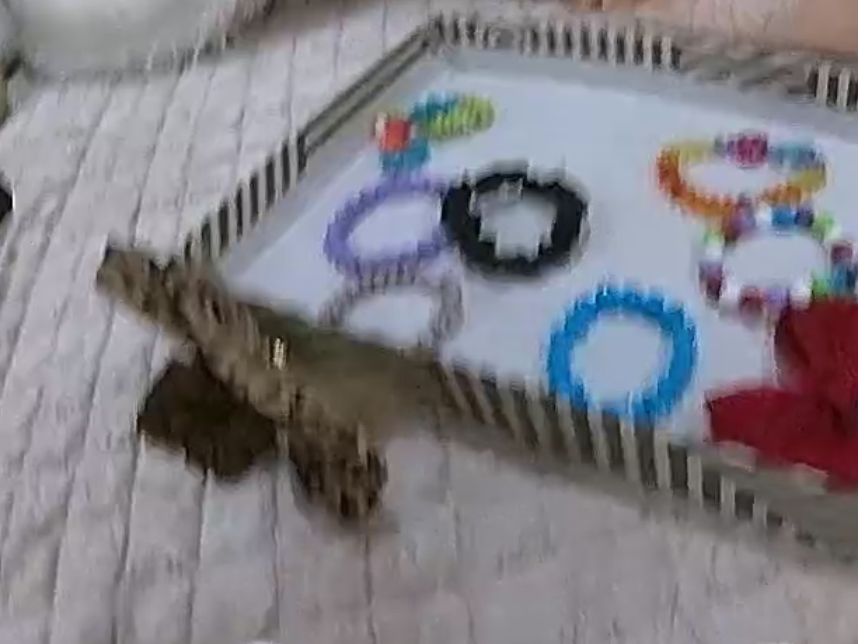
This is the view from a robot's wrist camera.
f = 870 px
Operator: To push the black scrunchie away from the red bow, which side of the black scrunchie does my hand go on, right or left, from the camera's view?
[A] left
[B] right
Robot: [B]
Operator: Turning the picture 90 degrees anticlockwise into portrait, which half would hold the red bow, the bottom or top?
[A] bottom
[B] top
Robot: [B]
